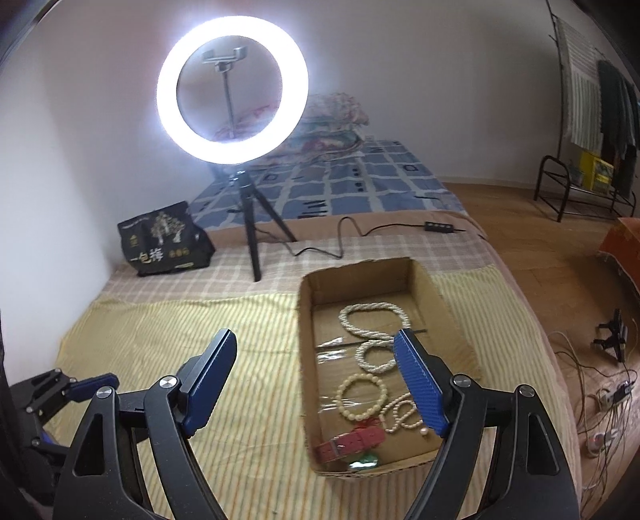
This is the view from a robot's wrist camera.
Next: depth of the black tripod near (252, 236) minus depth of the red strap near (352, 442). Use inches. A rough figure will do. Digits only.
11
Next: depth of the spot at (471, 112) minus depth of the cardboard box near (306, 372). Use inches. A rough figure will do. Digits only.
36
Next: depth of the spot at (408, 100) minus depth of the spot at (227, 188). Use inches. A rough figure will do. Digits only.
9
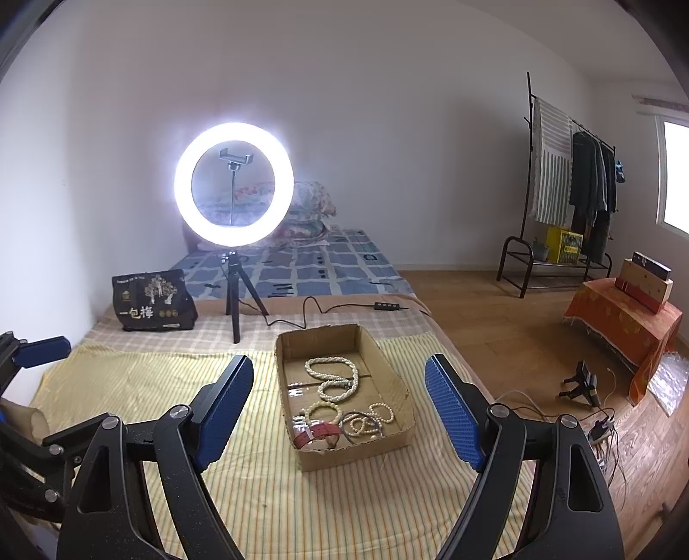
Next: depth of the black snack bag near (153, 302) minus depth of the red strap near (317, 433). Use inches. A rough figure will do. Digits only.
10
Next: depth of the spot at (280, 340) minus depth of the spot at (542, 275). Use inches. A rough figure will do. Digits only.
-56
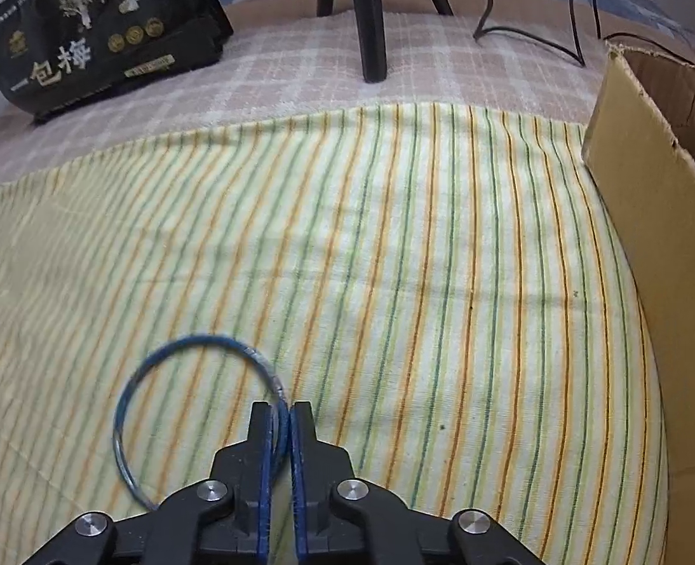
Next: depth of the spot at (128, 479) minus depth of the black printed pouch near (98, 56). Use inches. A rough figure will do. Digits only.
-5
